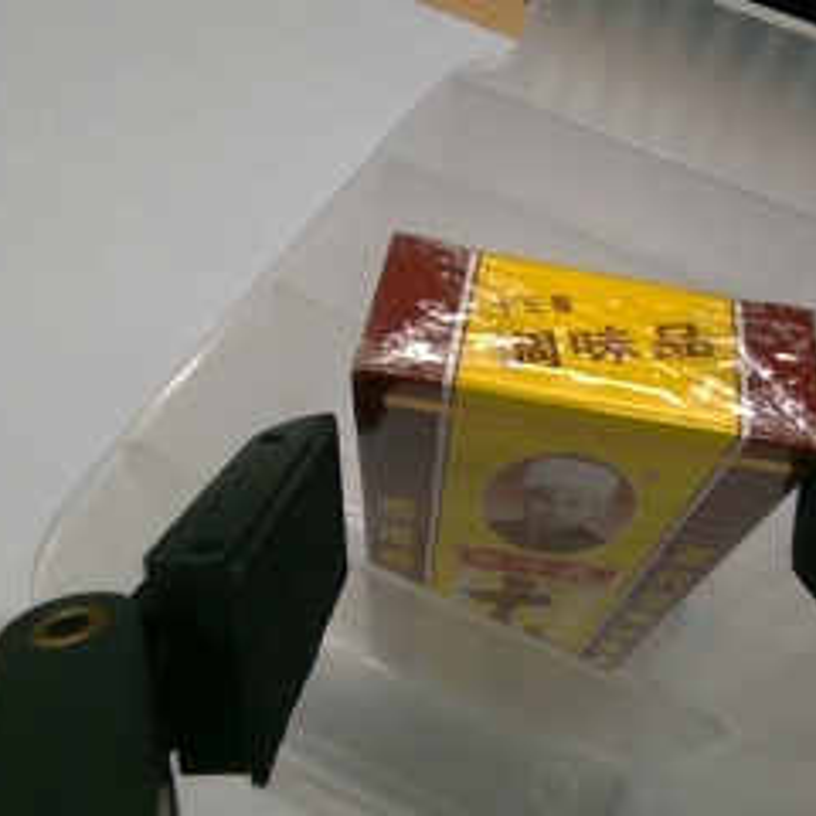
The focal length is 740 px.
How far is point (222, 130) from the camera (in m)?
0.29
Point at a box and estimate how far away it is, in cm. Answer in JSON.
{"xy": [593, 426], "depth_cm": 8.1}
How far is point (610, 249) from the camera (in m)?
0.25
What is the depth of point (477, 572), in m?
0.12
